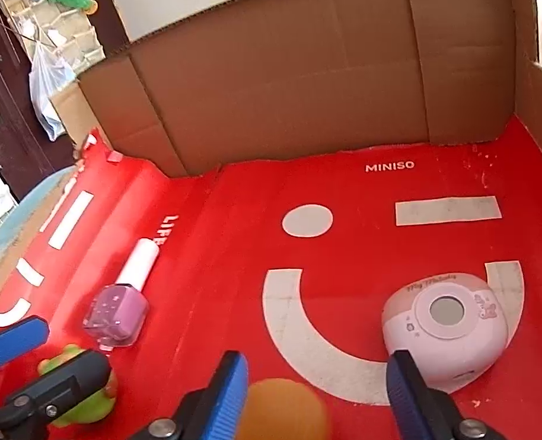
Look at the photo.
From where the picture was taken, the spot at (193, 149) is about 31.1 centimetres away.
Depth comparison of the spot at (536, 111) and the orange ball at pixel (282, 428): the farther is the spot at (536, 111).
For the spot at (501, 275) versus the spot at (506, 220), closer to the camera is the spot at (501, 275).
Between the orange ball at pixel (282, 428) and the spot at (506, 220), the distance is 16.5 centimetres.
